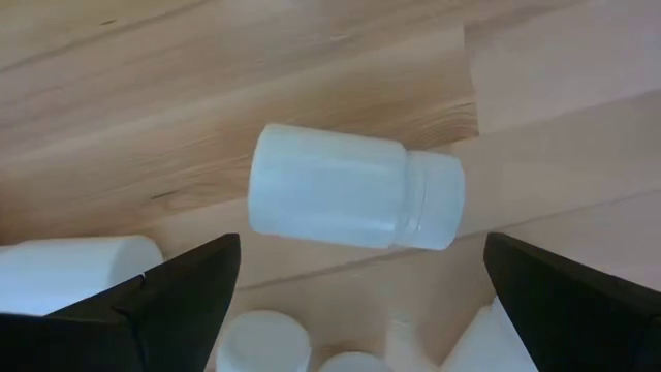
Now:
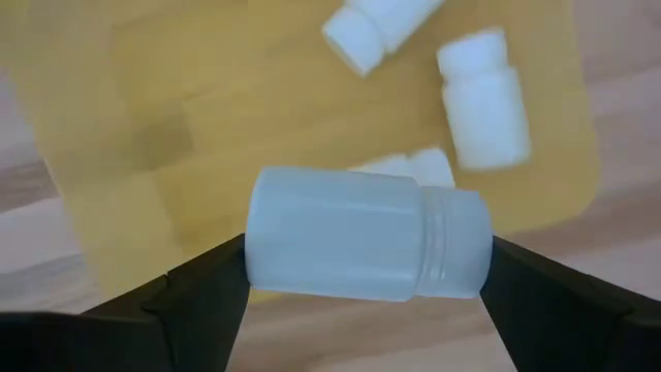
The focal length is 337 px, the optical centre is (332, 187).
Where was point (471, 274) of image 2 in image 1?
moved
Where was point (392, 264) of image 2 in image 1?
moved
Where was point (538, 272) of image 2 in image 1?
on the gripper
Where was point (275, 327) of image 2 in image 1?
[85, 145]
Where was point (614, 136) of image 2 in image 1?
out of view
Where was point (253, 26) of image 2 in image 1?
out of view
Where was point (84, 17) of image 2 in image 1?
out of view
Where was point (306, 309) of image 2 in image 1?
[132, 108]
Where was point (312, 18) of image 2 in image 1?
out of view
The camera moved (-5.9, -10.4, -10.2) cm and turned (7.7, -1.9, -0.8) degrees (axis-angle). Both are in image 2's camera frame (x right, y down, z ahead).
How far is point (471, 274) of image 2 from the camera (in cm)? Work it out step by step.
Match in image 1: it moved, so can't triangulate
Depth by eye: about 9.3 cm
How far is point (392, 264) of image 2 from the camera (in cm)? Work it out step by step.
Match in image 1: it moved, so can't triangulate
Depth by eye: about 9.1 cm
